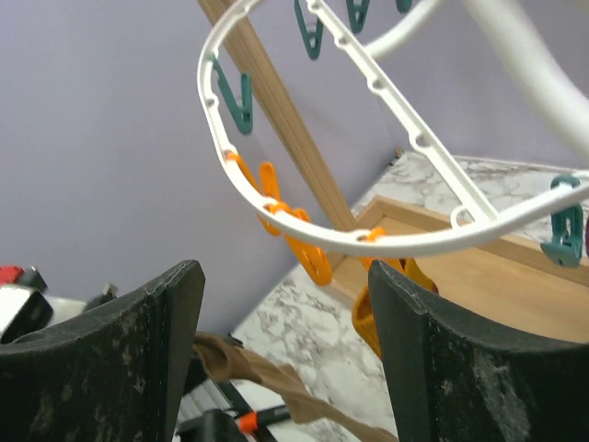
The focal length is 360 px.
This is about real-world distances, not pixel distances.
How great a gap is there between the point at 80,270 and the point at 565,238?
0.664 metres

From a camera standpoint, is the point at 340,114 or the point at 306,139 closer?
the point at 306,139

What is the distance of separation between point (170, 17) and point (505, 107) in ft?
2.103

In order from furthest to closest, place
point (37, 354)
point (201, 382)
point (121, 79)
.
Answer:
1. point (121, 79)
2. point (201, 382)
3. point (37, 354)

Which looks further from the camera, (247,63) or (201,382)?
(247,63)

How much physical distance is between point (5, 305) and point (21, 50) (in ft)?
1.384

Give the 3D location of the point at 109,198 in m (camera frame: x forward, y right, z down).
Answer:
(0.605, -0.318, -0.043)

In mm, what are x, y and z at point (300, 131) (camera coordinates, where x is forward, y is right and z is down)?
(598, 5, -153)

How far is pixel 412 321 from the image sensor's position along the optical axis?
92mm

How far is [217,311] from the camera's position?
31.45 inches

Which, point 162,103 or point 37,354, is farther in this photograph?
point 162,103

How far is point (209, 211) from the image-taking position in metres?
0.723

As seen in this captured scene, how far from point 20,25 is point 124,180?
0.246 m

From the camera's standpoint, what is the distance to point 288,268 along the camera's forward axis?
2.918 feet

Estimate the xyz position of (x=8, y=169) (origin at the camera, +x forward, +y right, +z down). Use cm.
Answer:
(51.3, -41.6, -7.7)

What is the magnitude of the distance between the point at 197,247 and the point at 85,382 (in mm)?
679

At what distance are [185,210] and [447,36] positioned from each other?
60.8 cm

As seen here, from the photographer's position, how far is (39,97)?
51.2 centimetres

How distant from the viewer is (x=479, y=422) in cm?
6.3

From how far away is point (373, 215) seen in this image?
2.621ft

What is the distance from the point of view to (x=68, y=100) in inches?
21.03

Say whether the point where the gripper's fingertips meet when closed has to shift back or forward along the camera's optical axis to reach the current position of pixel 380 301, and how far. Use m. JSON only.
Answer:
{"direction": "back", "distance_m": 0.020}

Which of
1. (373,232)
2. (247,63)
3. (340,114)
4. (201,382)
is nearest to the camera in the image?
(373,232)

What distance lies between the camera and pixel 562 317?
509 millimetres

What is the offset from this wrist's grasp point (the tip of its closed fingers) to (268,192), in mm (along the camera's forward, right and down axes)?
(127, -16, -43)

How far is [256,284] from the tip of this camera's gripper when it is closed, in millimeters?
710

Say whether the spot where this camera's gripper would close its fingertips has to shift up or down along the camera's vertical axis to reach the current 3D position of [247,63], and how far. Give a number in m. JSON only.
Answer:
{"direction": "up", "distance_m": 0.247}
